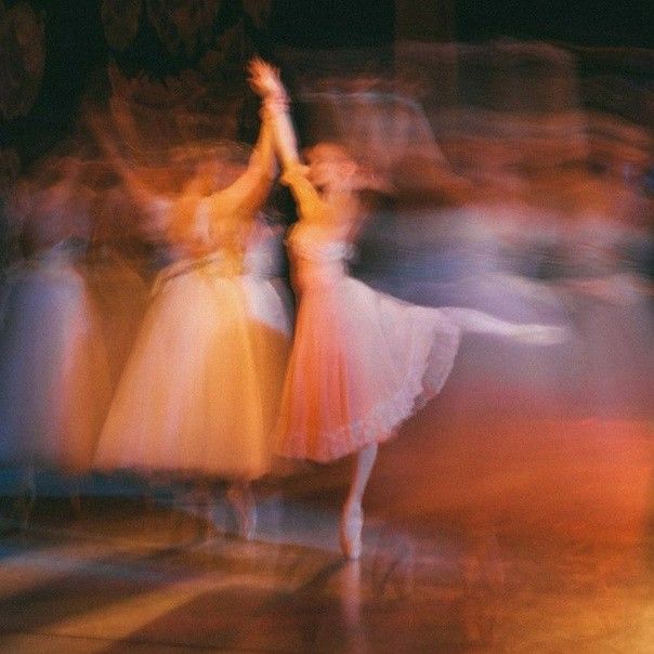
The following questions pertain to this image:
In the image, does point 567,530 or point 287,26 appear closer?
point 567,530

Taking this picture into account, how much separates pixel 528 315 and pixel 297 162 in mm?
1539

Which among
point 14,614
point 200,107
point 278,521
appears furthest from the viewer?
point 200,107

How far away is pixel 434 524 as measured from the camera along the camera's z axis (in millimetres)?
6383

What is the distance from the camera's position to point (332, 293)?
17.8ft

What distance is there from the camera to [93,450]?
20.7 ft

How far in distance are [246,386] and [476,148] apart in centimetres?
191

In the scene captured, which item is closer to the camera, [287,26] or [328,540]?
[328,540]

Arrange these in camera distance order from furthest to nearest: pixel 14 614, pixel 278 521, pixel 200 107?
pixel 200 107, pixel 278 521, pixel 14 614

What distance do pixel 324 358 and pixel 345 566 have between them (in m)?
0.94

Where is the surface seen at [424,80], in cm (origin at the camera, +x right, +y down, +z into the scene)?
(54, -136, 659)

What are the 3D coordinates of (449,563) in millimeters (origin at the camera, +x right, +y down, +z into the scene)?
(561, 1080, 5434)

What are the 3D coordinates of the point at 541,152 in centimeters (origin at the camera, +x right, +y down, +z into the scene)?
(117, -95, 649)

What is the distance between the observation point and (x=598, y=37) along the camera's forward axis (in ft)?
27.0

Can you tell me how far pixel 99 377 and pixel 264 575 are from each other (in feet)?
5.60

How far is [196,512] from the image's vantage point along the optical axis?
21.8 ft

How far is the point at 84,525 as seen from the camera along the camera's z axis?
6.33 m

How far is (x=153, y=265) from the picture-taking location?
22.8 feet

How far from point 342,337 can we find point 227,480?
46.7 inches

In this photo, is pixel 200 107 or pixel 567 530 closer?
pixel 567 530

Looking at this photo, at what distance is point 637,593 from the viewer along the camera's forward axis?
15.9 feet

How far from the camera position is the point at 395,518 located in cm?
659

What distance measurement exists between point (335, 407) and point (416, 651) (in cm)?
152
